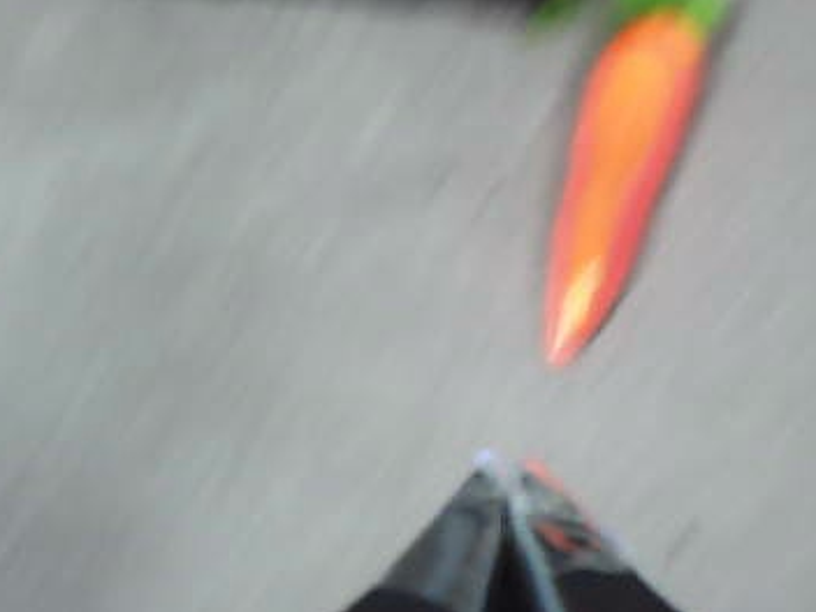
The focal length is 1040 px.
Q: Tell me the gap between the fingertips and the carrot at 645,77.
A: My estimate: 30cm.
